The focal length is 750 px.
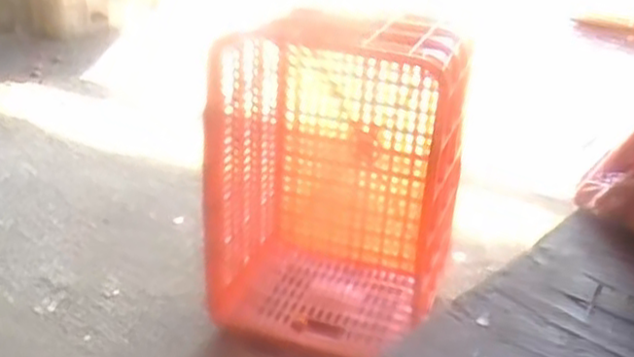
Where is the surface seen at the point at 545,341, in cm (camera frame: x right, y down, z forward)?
(26.7, 19.0, 87.3)

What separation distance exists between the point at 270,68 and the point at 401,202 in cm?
31.7

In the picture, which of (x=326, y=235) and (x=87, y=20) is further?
(x=87, y=20)

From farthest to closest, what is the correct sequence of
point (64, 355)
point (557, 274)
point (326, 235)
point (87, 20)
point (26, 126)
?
point (87, 20), point (26, 126), point (326, 235), point (64, 355), point (557, 274)

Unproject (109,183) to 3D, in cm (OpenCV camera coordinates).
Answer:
(-43.7, 1.0, 160.2)

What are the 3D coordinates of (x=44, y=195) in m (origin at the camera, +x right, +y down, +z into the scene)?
(-0.551, 0.033, 1.539)

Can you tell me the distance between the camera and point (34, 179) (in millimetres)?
1591

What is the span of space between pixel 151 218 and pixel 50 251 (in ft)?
0.645

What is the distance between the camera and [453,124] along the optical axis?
40.54 inches

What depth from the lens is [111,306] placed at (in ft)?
4.108

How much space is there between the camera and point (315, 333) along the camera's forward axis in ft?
4.021

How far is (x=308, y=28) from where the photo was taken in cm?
107.6

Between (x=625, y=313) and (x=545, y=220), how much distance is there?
737 mm

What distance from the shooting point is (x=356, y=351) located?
1.195 meters

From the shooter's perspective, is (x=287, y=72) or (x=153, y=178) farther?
(x=153, y=178)

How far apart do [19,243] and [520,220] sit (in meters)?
1.043

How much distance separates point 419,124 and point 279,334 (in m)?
0.401

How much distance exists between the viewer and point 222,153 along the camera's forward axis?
1.114 metres

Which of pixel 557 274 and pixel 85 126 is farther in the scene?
pixel 85 126

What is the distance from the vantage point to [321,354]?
3.900 feet

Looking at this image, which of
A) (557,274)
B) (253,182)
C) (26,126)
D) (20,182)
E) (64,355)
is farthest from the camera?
(26,126)

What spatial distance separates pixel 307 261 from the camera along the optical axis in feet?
4.597

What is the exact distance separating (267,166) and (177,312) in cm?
28.4
